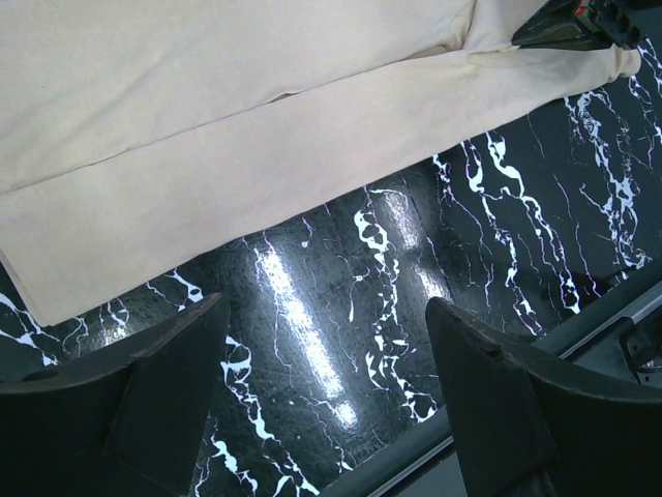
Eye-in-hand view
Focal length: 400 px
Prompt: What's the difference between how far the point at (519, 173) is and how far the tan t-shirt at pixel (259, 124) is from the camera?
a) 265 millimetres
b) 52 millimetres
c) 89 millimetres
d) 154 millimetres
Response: c) 89 millimetres

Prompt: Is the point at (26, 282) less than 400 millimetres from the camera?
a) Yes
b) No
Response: a) Yes

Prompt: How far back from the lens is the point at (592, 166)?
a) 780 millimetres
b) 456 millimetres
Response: b) 456 millimetres

